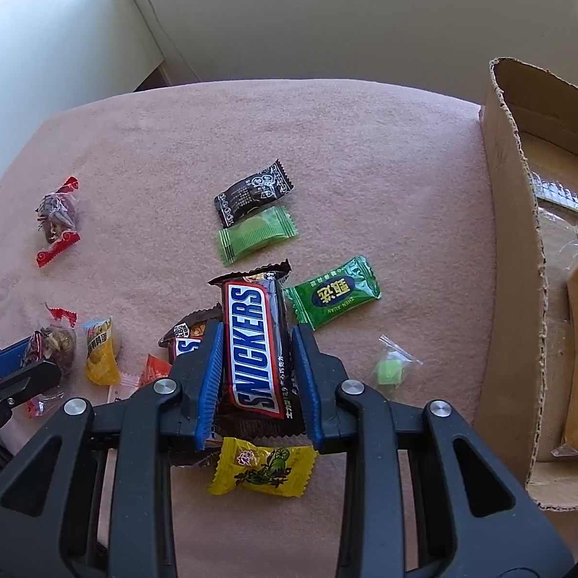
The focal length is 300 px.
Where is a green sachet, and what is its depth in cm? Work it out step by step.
Position in the image: (272, 225)
Edge pixels: (217, 250), (290, 218)
Apparent size = sqrt((290 - 217)^2 + (250 - 218)^2) = 80 px
True size ≈ 4.8 cm
Depth = focal length * true size / apparent size = 300 * 4.8 / 80 = 18.0 cm
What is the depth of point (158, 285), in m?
0.182
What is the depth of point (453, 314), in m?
0.126
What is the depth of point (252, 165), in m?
0.207
